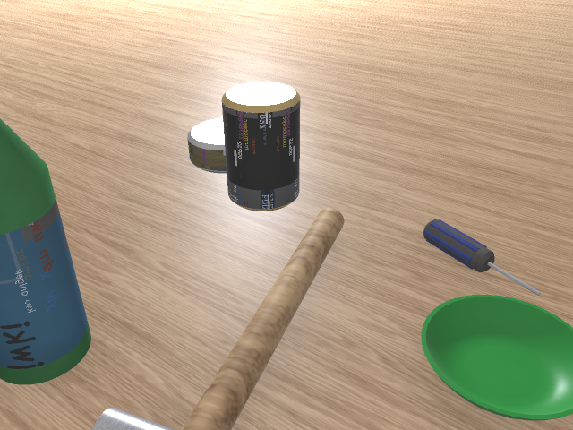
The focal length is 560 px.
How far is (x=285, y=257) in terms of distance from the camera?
0.49 meters

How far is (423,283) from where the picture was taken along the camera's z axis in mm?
455

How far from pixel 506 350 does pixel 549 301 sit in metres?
0.08

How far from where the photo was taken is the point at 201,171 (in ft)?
2.05

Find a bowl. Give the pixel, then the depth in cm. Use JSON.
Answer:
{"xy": [510, 357], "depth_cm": 38.1}

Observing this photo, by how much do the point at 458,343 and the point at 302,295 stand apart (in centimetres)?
11.6

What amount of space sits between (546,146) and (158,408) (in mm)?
548

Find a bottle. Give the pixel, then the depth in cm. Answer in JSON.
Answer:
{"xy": [3, 235], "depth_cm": 30.7}

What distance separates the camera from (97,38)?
1127 mm

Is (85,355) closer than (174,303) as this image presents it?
Yes

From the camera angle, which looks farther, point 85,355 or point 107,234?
point 107,234

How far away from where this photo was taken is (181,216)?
1.785 feet

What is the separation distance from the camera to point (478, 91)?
0.84 meters

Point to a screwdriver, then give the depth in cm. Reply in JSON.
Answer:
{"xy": [465, 249], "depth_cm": 46.5}

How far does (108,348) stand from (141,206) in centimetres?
19.7

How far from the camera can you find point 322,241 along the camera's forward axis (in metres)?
0.47

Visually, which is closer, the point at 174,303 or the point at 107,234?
the point at 174,303

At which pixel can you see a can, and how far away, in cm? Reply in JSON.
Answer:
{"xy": [262, 144], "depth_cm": 50.8}

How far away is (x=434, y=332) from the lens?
0.38 meters

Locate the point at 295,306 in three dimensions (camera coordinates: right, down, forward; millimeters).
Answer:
(7, 67, 408)

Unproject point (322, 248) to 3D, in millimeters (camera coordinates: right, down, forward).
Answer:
(30, 28, 462)
